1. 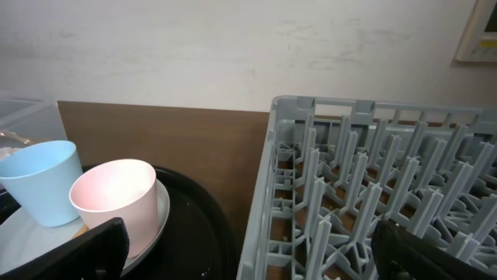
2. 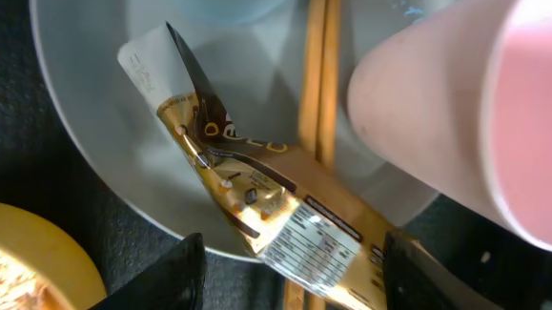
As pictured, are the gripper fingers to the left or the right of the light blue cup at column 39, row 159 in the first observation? right
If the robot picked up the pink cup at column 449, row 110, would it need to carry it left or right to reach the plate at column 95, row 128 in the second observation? left
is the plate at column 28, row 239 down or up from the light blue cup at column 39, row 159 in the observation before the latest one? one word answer down
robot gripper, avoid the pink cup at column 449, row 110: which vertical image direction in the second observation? down
